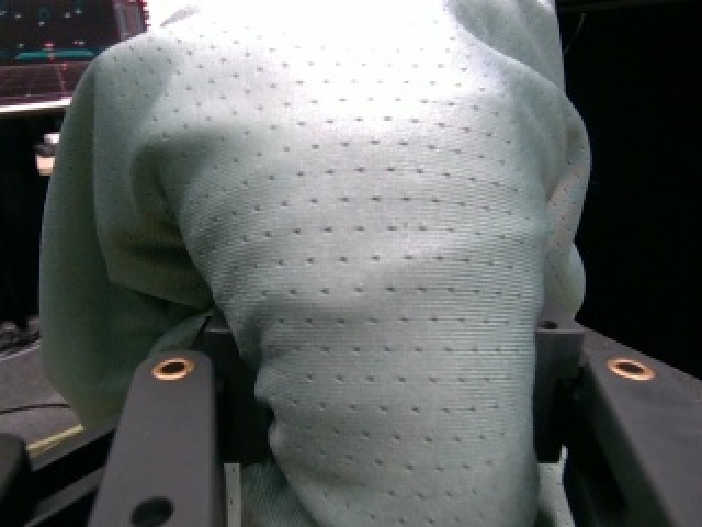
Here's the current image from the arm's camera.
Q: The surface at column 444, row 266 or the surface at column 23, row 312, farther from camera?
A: The surface at column 23, row 312
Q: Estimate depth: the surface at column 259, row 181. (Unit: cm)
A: 7.0 cm
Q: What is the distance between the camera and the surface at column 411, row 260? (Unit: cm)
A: 6.9 cm
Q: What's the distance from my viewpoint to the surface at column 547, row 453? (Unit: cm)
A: 8.2 cm
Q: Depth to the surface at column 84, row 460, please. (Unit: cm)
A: 6.8 cm
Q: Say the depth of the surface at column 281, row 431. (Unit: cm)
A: 7.2 cm
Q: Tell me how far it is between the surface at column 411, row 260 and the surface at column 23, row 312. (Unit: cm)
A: 218.1 cm
